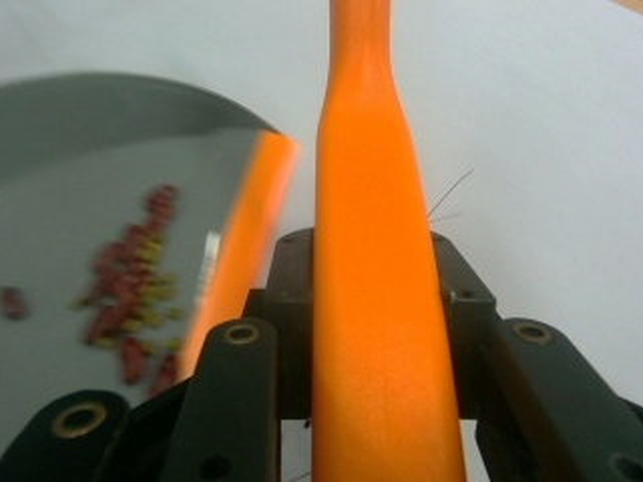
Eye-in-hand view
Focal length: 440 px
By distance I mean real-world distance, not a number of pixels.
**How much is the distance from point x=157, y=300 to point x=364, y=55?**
11.5 cm.

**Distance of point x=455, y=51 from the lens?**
24.4 cm.

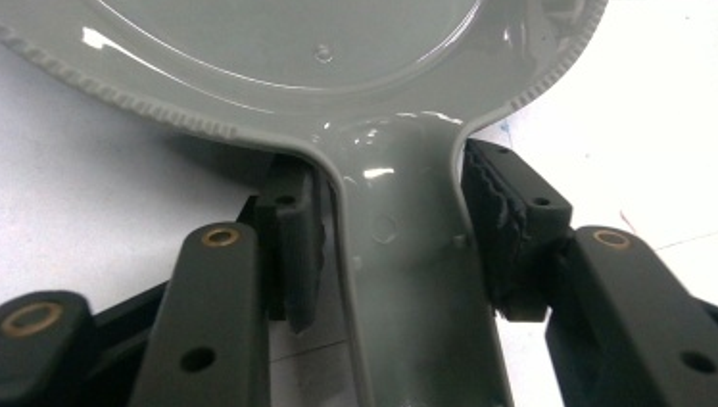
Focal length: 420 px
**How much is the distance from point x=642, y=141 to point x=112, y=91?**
16.0 cm.

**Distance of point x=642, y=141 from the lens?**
14.5 cm.

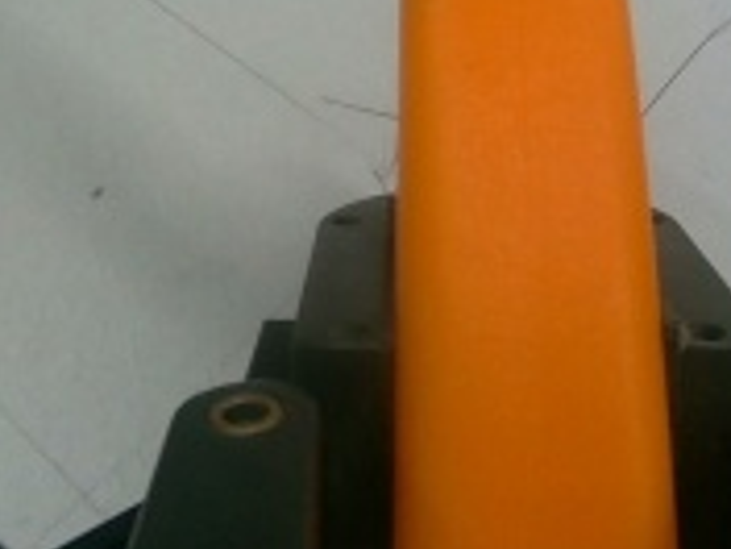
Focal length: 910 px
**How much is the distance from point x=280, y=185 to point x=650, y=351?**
13.9 cm.

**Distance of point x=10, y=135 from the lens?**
21.1 cm.

